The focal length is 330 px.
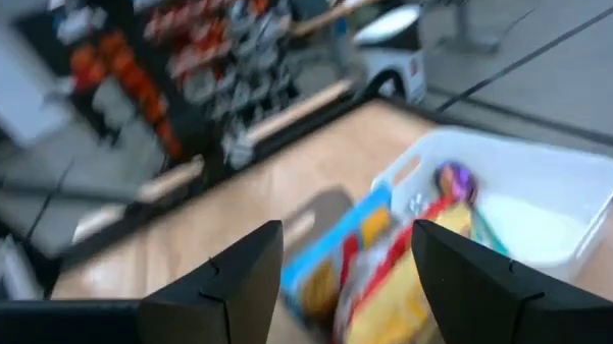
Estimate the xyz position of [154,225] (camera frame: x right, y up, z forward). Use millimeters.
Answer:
(-296, -105, 647)

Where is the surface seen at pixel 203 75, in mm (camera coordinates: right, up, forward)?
(-659, 617, 2132)

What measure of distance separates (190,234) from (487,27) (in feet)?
11.24

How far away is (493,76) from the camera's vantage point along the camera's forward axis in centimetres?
232.5

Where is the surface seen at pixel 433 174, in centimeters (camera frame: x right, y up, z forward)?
(16.9, -0.3, 43.1)

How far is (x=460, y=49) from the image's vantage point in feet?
9.48

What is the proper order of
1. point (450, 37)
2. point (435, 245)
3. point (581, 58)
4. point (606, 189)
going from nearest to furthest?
point (435, 245)
point (606, 189)
point (581, 58)
point (450, 37)

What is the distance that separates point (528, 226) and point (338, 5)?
2.18 meters

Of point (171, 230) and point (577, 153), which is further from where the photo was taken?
point (171, 230)

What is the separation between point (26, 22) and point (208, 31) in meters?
2.83

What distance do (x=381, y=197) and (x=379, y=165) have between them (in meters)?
0.26

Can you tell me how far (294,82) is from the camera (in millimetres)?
2338

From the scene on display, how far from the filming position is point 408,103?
633 millimetres

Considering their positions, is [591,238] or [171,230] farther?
[171,230]

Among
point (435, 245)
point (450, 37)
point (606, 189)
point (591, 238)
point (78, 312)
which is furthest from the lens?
point (450, 37)

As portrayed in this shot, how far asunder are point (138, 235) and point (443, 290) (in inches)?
26.24

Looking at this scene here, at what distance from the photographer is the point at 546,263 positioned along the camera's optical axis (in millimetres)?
238

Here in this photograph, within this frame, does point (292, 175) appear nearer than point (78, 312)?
No

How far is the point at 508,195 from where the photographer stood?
0.39 metres

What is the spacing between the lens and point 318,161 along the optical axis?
61.5 centimetres

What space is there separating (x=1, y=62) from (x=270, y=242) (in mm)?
5532

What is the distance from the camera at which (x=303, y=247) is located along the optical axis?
400 millimetres

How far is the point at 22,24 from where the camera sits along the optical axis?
3.51 meters
